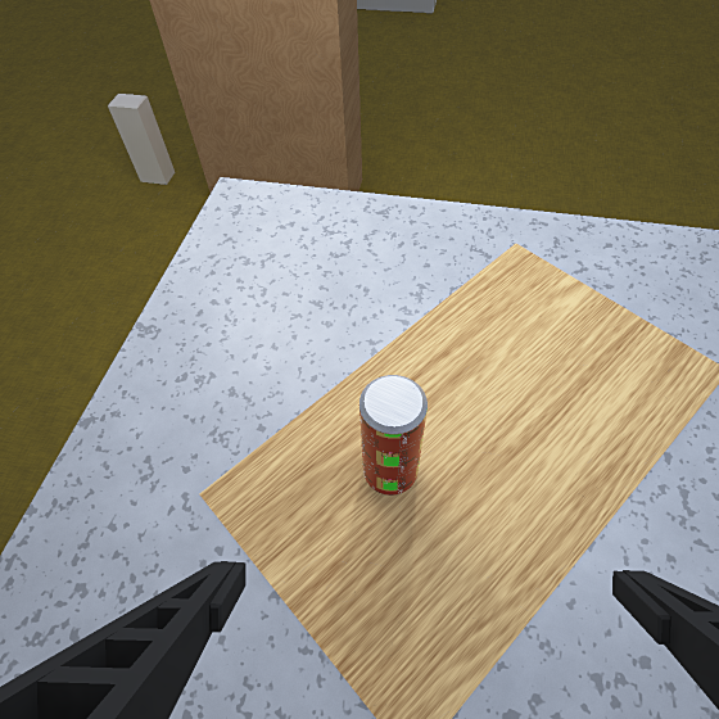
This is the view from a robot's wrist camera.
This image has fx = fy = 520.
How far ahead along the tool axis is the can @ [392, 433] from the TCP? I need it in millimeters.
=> About 279 millimeters, forward only.
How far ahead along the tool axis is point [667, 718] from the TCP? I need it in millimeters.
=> About 280 millimeters, forward only.
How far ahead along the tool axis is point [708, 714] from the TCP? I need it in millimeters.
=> About 281 millimeters, forward only.
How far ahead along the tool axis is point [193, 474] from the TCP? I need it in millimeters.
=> About 396 millimeters, forward only.
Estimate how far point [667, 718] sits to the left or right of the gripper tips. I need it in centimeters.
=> I'd say 20.7 centimeters to the right.
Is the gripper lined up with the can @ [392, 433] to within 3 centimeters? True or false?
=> True
